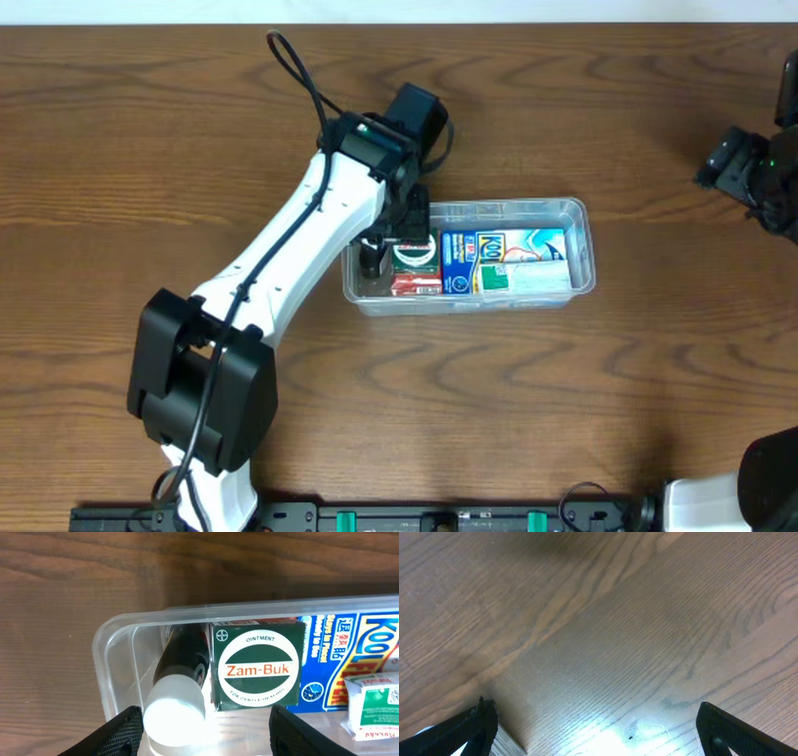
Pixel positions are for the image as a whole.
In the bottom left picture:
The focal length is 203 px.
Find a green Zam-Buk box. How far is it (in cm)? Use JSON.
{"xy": [258, 664], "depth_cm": 14.0}
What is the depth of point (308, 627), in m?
0.166
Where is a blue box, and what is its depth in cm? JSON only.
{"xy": [349, 656], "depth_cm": 17.5}
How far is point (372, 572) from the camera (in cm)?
18.3
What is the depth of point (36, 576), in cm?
18.8
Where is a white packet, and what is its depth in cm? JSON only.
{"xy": [374, 709], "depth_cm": 16.3}
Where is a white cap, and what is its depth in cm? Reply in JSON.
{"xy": [174, 715], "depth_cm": 8.7}
